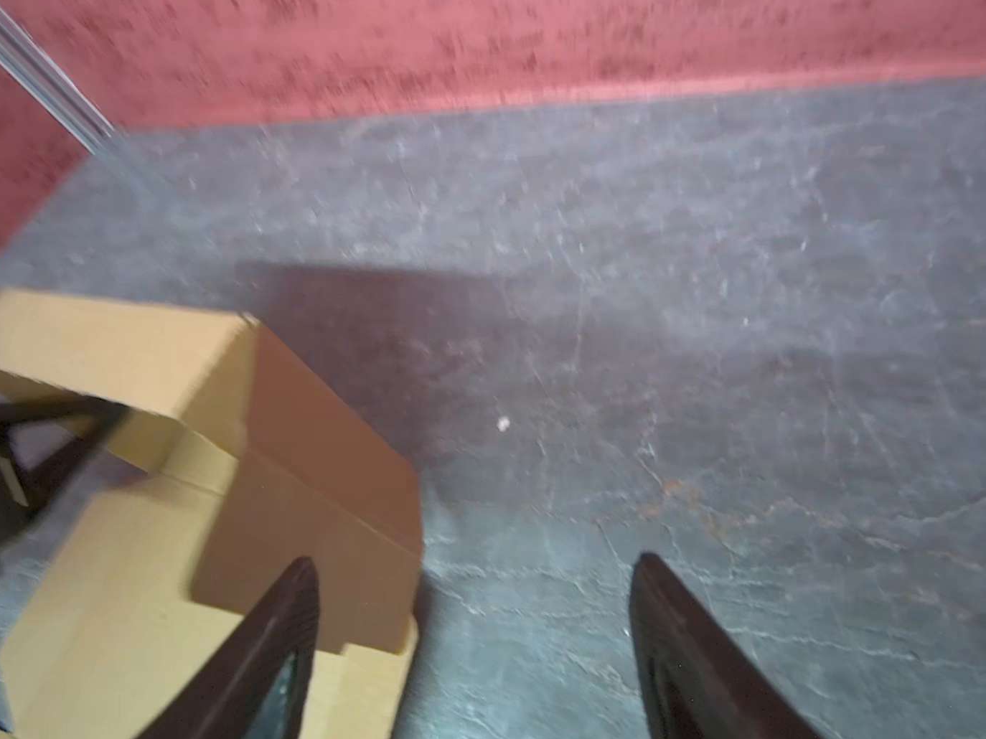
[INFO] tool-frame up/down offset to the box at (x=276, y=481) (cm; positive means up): -2.9
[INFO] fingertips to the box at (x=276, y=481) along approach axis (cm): 5.4
